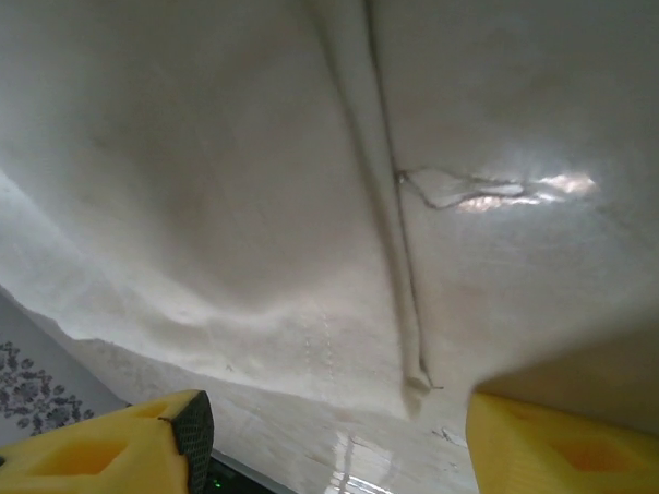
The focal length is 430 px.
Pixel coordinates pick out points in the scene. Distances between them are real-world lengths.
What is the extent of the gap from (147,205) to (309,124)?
5.8 centimetres

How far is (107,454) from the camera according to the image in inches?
2.85

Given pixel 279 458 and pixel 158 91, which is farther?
pixel 279 458

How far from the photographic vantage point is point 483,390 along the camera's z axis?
86mm

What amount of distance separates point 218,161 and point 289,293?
0.108 ft

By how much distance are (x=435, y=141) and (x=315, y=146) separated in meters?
0.019

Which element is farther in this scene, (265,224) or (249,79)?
(265,224)

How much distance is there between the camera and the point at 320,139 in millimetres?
62

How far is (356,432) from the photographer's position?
0.475 ft

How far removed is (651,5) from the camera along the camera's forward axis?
0.033m

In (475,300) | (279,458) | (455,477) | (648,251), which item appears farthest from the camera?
(279,458)

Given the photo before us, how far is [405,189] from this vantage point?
2.48 inches

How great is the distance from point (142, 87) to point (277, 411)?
0.481ft

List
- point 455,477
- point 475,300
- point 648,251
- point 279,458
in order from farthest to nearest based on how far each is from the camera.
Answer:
point 279,458 → point 455,477 → point 475,300 → point 648,251

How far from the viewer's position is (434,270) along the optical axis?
6.9 centimetres

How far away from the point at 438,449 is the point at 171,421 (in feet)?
0.246

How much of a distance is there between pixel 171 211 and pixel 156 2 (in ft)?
0.151

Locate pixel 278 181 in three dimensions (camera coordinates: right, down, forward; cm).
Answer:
(-0.9, -1.1, 7.4)

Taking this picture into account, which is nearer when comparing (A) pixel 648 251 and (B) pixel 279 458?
(A) pixel 648 251

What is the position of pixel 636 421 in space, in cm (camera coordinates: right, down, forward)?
(4.9, 2.8, 6.6)

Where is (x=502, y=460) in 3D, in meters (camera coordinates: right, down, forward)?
(0.031, 0.038, 0.075)

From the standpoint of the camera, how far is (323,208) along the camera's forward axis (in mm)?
72

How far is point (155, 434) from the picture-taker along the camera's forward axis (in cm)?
7.1
